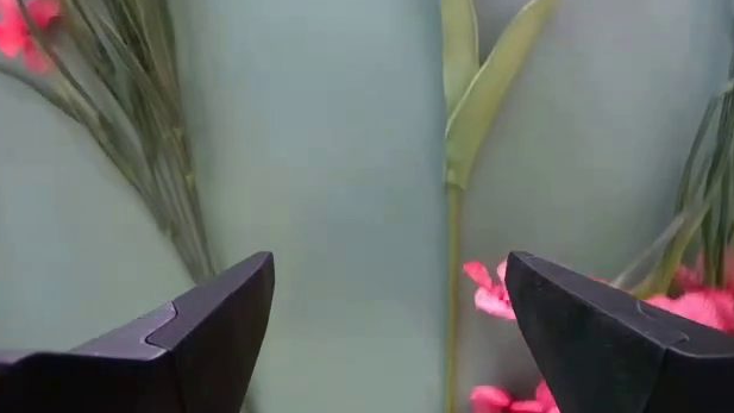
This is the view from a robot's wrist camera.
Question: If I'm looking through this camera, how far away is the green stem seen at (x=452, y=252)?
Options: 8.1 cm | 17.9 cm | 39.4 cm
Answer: 17.9 cm

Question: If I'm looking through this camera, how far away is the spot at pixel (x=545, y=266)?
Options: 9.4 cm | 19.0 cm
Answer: 9.4 cm

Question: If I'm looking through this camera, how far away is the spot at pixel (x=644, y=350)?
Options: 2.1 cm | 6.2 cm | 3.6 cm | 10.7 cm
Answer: 6.2 cm

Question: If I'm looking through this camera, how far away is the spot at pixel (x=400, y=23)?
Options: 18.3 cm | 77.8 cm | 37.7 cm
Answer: 18.3 cm

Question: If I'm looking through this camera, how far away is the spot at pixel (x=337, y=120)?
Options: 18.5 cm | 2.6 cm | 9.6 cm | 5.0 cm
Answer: 18.5 cm

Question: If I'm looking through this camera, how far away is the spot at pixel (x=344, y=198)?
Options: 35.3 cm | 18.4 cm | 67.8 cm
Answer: 18.4 cm

